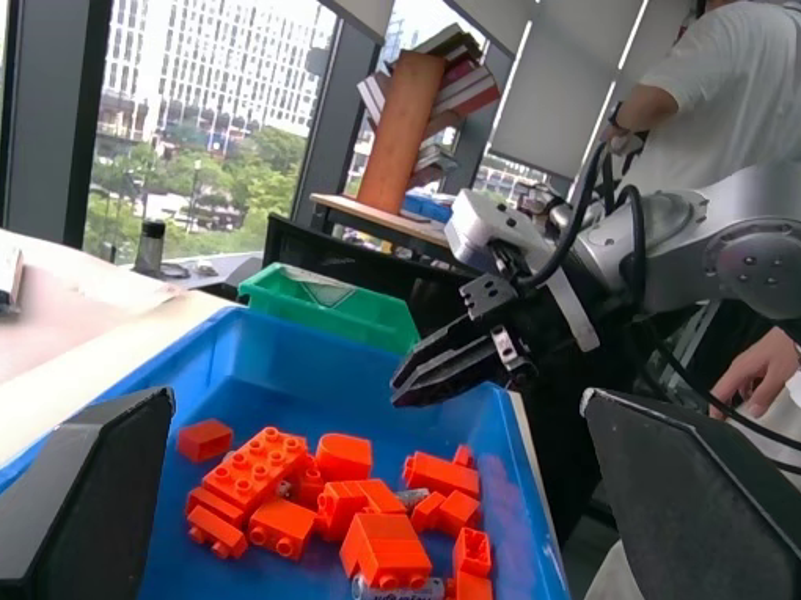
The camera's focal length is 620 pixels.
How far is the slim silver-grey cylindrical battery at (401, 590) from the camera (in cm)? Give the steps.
Physical size ≈ 4.2 cm
Edge pixels: (352, 589), (443, 592)
Apparent size = √((443 − 352)² + (592 − 589)²) = 91 px
Distance from the camera = focal length × physical size / apparent size = 620 × 4.2 / 91 = 28.6 cm
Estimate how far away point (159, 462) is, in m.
0.098
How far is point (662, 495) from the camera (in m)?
0.081
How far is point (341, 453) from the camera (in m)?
0.356
